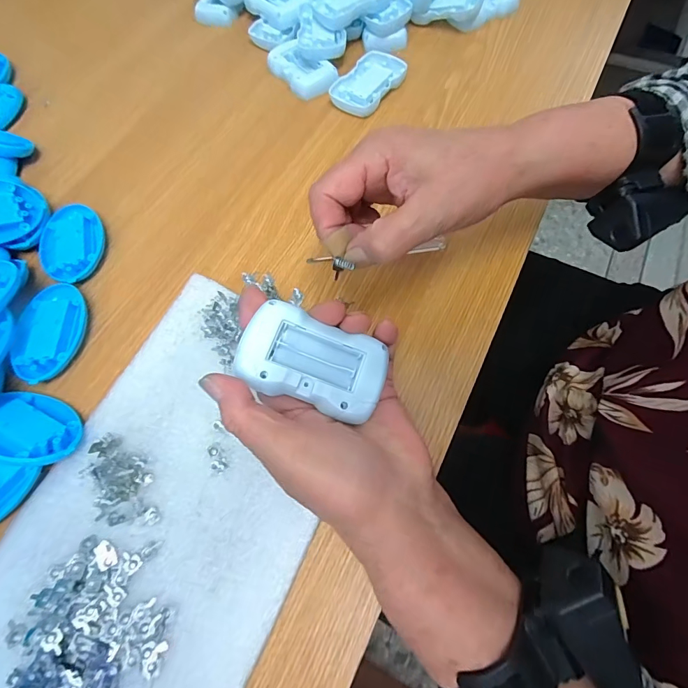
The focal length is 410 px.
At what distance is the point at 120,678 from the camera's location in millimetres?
262

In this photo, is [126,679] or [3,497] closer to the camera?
[126,679]

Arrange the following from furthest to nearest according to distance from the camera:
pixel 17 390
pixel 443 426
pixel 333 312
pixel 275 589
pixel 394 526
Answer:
pixel 17 390
pixel 443 426
pixel 275 589
pixel 333 312
pixel 394 526

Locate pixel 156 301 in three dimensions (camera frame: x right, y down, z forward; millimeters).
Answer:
(-163, -40, 362)

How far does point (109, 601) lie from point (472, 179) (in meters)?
0.335

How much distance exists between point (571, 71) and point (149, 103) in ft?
1.646

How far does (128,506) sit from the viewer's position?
0.293 m

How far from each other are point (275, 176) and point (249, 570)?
0.339 metres

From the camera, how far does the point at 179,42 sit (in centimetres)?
52.9

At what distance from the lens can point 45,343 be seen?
0.339 metres

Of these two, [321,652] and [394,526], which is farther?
[321,652]

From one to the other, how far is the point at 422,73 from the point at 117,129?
1.168 feet

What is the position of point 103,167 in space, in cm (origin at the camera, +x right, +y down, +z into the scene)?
(-25.7, -19.2, 43.3)

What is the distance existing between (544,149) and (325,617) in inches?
12.20

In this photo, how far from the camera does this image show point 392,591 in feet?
0.675

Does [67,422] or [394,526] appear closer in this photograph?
[394,526]

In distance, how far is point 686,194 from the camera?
0.257 metres

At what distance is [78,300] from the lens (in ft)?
1.166

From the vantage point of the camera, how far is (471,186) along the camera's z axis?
0.210 meters

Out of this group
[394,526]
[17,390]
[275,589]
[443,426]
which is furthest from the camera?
[17,390]

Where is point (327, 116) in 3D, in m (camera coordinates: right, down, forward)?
(-0.017, -0.254, 0.429)

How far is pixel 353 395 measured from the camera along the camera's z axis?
235 mm

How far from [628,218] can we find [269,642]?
343mm
